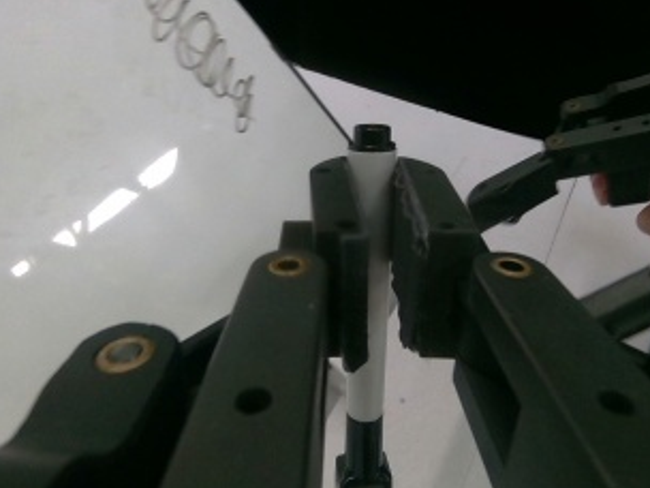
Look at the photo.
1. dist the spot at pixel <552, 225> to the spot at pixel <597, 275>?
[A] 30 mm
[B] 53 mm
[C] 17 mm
[B] 53 mm
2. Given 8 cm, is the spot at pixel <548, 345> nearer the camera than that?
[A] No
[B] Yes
[B] Yes
